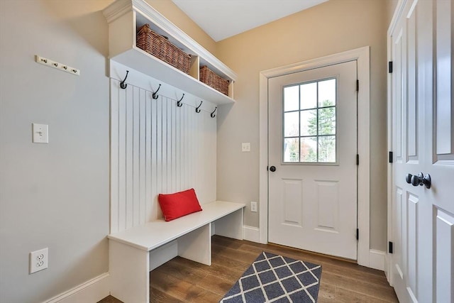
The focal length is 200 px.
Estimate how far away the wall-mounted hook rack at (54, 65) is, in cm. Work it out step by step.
Edge pixels: (34, 58), (79, 73)
True size ~ 30.4 cm
Size in pixels = sqrt((79 - 34)**2 + (73 - 58)**2) = 47 px
Distance from the camera = focal length * true size / size in pixels = 200 * 30.4 / 47 = 129.4 cm
